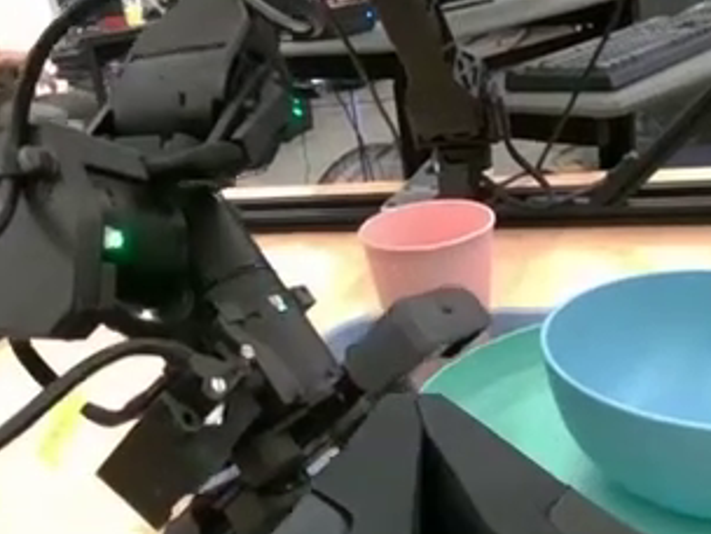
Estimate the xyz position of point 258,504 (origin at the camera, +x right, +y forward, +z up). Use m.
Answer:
(-0.040, 0.306, -0.097)

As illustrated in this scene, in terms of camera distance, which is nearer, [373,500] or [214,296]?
[373,500]

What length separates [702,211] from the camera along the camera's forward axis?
673 mm

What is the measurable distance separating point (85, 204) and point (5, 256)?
0.108 feet

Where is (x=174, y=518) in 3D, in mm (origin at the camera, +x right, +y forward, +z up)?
(-81, 329, -111)

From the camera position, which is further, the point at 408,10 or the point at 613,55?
the point at 613,55

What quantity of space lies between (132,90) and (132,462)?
0.161 metres

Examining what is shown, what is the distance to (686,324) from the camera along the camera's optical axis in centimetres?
36.8

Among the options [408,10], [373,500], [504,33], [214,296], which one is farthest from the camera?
[504,33]

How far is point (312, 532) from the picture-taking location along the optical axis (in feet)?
0.217

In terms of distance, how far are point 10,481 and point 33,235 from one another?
273mm

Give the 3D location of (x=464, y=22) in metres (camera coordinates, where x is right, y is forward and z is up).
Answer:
(0.186, 1.321, 0.421)

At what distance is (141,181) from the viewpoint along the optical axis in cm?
29.2

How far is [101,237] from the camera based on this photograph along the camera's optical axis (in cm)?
25.5

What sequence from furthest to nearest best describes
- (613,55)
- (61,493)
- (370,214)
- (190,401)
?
(613,55)
(370,214)
(61,493)
(190,401)

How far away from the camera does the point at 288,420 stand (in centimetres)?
29.3

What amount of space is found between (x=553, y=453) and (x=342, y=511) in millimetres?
332

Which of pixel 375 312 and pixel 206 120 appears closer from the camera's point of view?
pixel 206 120

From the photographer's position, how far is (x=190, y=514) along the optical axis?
1.062 feet

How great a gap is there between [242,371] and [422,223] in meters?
0.234

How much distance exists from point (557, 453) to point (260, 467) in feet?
0.535

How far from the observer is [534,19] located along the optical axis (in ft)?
4.113

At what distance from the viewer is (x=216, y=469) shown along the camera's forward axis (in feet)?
0.834
